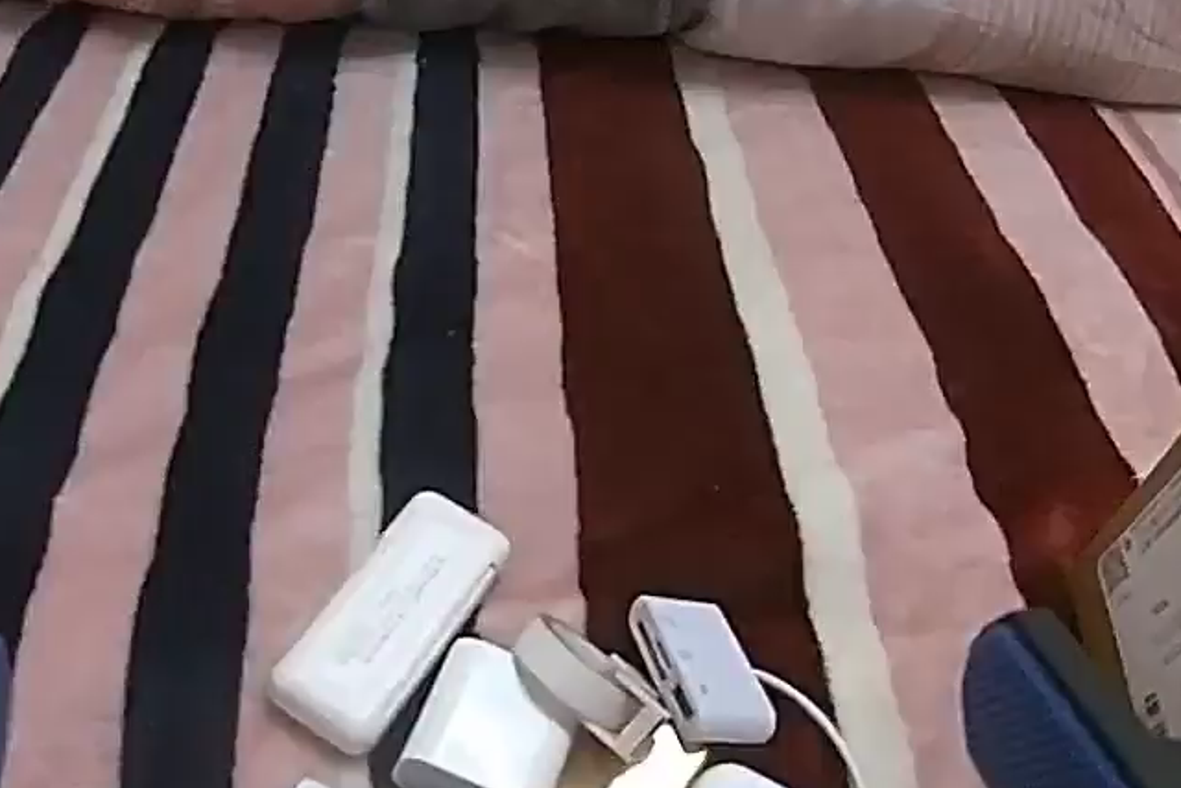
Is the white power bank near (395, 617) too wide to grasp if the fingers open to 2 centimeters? Yes
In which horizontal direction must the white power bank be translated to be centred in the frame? Right
